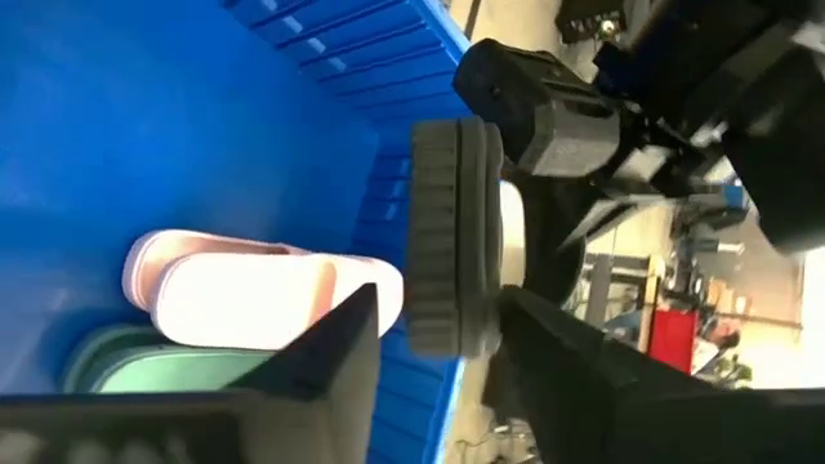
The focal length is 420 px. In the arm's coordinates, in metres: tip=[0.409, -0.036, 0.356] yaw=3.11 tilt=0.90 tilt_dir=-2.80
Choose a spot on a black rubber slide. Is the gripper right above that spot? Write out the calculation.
Black rubber slide: pixel (454, 242)
Spot straight below the gripper: (450, 300)
Offset right in the image ≈ -0.002 m
Offset up in the image ≈ 0.015 m
Image right, in the arm's axes = (cos(yaw), sin(yaw)) = (cos(3.11), sin(3.11)) = (-1.000, 0.032)
Image up, in the arm's axes = (-sin(yaw), cos(yaw)) = (-0.032, -1.000)
Move = offset right × image right + offset up × image up = -0.002 × (-1.000, 0.032) + 0.015 × (-0.032, -1.000) = (0.002, -0.015) m
Target = tip + move = (0.409, -0.036) + (0.002, -0.015) = (0.411, -0.051) m
Length of the move = √(0.002² + (-0.015)²) = 0.015 m
Lined up (within 0.02 m)? 0.015 < 0.02, so yes
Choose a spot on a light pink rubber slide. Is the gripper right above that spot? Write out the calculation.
Light pink rubber slide: pixel (215, 285)
Spot straight below the gripper: (450, 300)
Offset right in the image ≈ 0.057 m (as if seen from straight overhead; perspective puts the point's pixel left of the landing spot)
Offset up in the image ≈ -0.040 m (as if seen from straight overhead; perspective puts the point's pixel above the landing spot)
Image right, in the arm's axes = (cos(yaw), sin(yaw)) = (cos(3.11), sin(3.11)) = (-1.000, 0.032)
Image up, in the arm's axes = (-sin(yaw), cos(yaw)) = (-0.032, -1.000)
Move = offset right × image right + offset up × image up = 0.057 × (-1.000, 0.032) + (-0.040) × (-0.032, -1.000) = (-0.056, 0.042) m
Target = tip + move = (0.409, -0.036) + (-0.056, 0.042) = (0.353, 0.006) m
Length of the move = √((-0.056)² + 0.042²) = 0.070 m
Lined up (within 0.02 m)? 0.070 ≥ 0.02, so no
